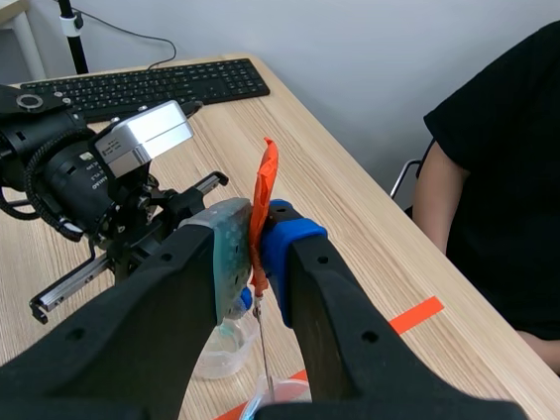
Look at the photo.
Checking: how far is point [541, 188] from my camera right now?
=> about 22.0 in
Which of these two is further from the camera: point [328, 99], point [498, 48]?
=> point [328, 99]
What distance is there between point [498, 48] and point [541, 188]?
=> about 13.6 in
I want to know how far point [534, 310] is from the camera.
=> about 24.3 in
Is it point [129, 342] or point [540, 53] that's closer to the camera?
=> point [129, 342]
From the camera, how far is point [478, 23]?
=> about 28.4 in
